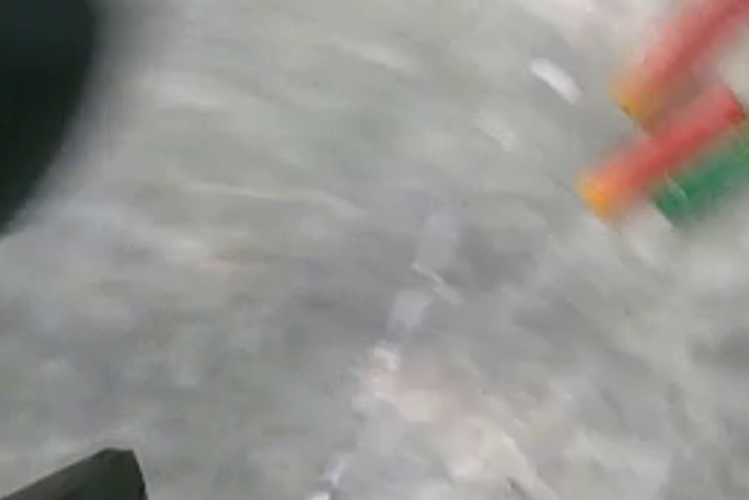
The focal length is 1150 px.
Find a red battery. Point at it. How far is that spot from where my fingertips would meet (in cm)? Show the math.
Where the fingertips would meet: at (459, 484), depth: about 14.9 cm
Red battery: at (706, 117), depth: about 27.2 cm
Forward = object depth - fingertip depth = 27.2 - 14.9 = 12.3 cm
Right of the fingertips: about 5.4 cm
Down from the fingertips: about -7.2 cm
Straight-line distance = sqrt(forward^2 + right^2 + down^2) = sqrt(12.3^2 + 5.4^2 + (-7.2)^2) = 15.2 cm
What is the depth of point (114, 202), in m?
0.33
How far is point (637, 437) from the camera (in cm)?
28.6
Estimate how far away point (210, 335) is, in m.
0.32
